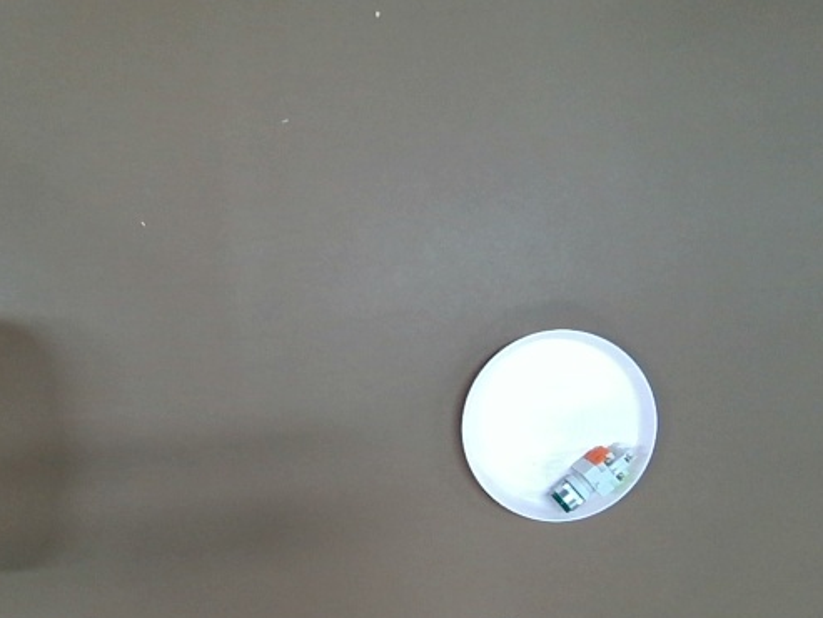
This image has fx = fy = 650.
Q1. Looking at the picture, what's the actual width of the white plate?
A1. 18.4 centimeters

Q2. i need the depth for the white plate
A2. 62.2 centimeters

